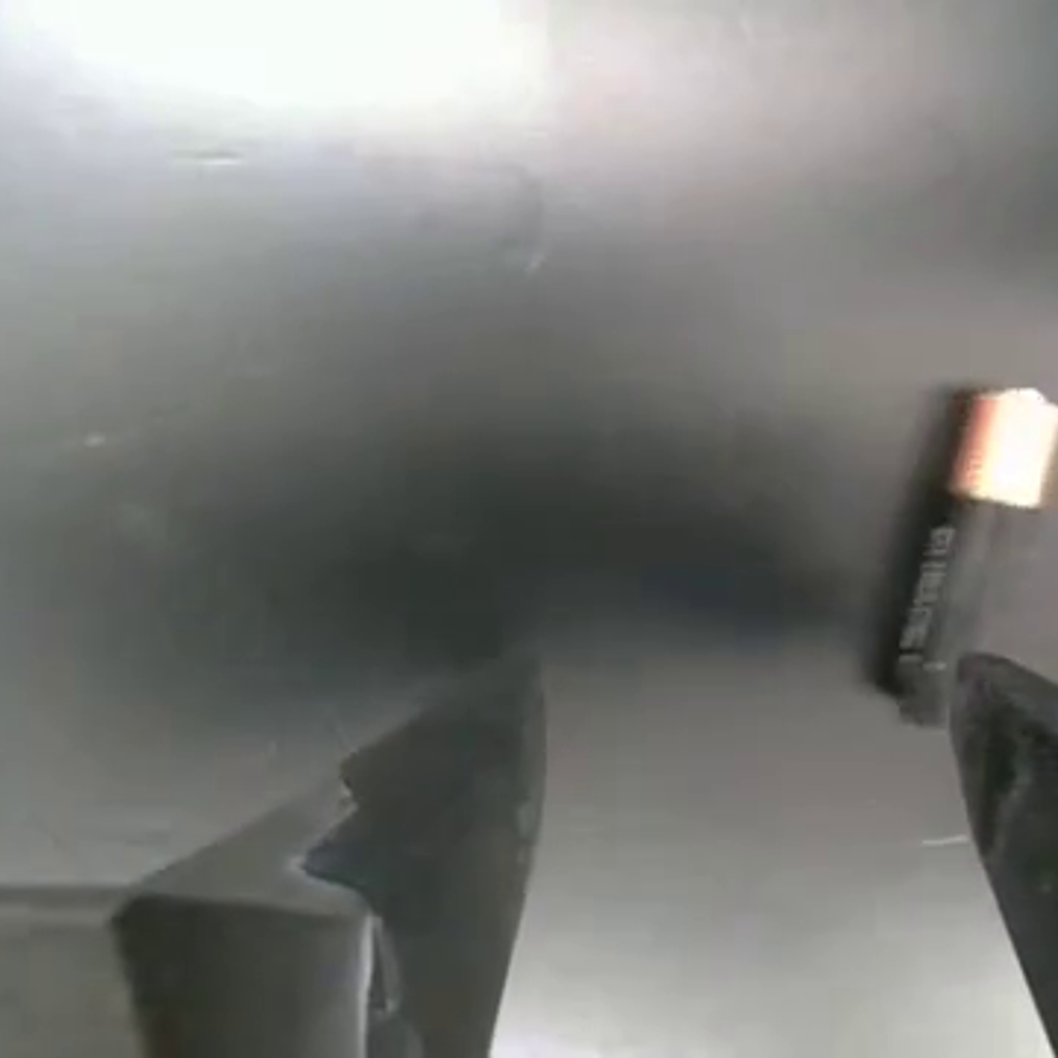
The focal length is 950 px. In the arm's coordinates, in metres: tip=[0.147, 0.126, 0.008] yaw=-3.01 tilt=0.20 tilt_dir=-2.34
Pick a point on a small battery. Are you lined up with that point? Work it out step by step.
Small battery: pixel (988, 501)
Where the gripper would land: (702, 638)
Gap right in the image: about 0.038 m
Gap up in the image: about 0.018 m
Image right, in the arm's axes = (cos(yaw), sin(yaw)) = (cos(-3.01), sin(-3.01)) = (-0.991, -0.131)
Image up, in the arm's axes = (-sin(yaw), cos(yaw)) = (0.131, -0.991)
Move = gap right * image right + gap up * image up = 0.038 * (-0.991, -0.131) + 0.018 * (0.131, -0.991) = (-0.035, -0.023) m
Target = tip + move = (0.147, 0.126) + (-0.035, -0.023) = (0.112, 0.103) m
Distance to move = sqrt((-0.035)^2 + (-0.023)^2) = 0.042 m
Lined up (within 0.02 m)? 0.042 >= 0.02, so no
